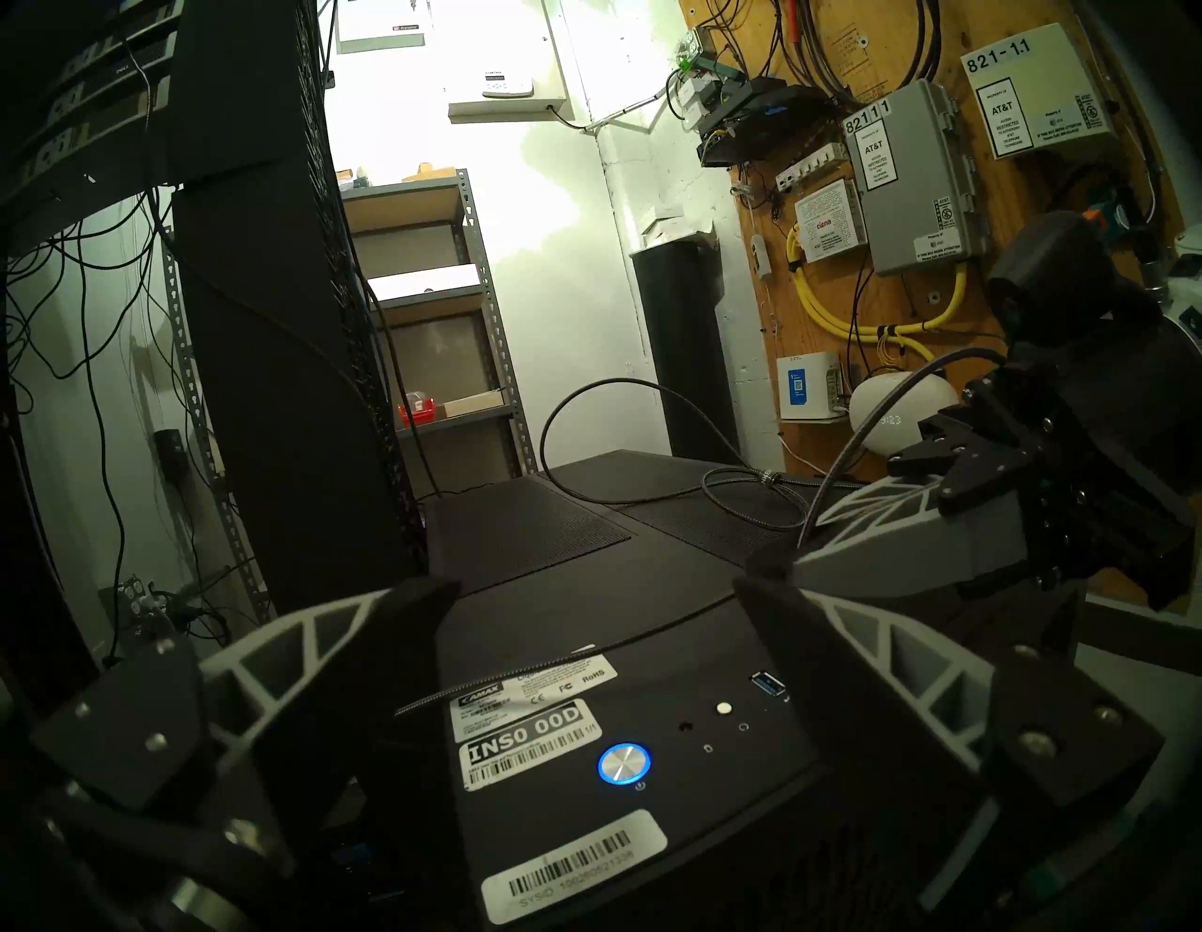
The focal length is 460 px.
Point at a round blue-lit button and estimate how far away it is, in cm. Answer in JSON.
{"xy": [623, 765], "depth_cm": 14.0}
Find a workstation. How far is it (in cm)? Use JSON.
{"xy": [590, 587], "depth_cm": 28.0}
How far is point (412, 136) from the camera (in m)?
1.521
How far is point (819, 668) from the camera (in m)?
0.081
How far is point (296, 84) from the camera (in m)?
0.356
